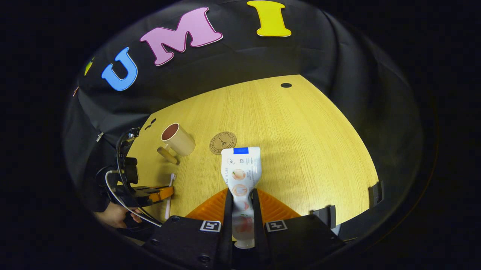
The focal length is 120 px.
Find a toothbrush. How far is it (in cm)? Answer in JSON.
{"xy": [173, 175], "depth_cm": 32.2}
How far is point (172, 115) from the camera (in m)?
0.599
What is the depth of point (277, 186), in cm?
23.8
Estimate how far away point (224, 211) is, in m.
0.090
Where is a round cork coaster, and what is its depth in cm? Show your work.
Position in the image: (224, 140)
Edge pixels: (210, 148), (235, 135)
Span in pixels = √((235 - 210)² + (148 - 135)²) = 28 px
True span ≈ 9.2 cm
Depth = focal length × true span / span in pixels = 120 × 9.2 / 28 = 39.4 cm
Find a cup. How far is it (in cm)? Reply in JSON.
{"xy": [177, 140], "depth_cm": 32.0}
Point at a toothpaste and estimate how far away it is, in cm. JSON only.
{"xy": [241, 158], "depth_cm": 13.7}
